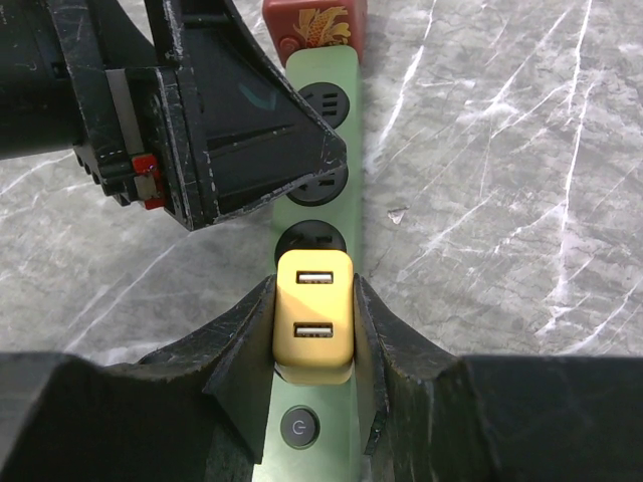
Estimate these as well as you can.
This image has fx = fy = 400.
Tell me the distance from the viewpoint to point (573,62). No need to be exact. Point (573,62) sits about 24 centimeters away.
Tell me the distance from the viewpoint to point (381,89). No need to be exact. Point (381,89) sits about 26 centimeters away.
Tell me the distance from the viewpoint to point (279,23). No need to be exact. Point (279,23) sits about 24 centimeters away.
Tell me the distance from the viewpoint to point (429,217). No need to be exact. Point (429,217) sits about 23 centimeters away.
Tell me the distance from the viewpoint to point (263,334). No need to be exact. Point (263,334) sits about 9 centimeters away.
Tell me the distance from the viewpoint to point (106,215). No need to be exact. Point (106,215) sits about 27 centimeters away.
